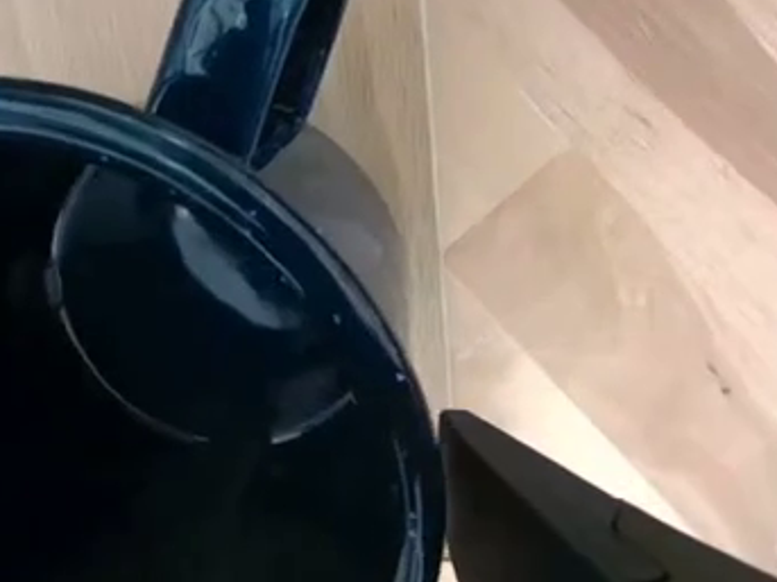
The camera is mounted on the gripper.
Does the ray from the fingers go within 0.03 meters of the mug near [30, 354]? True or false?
false

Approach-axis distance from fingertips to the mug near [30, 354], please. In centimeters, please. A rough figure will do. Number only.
4

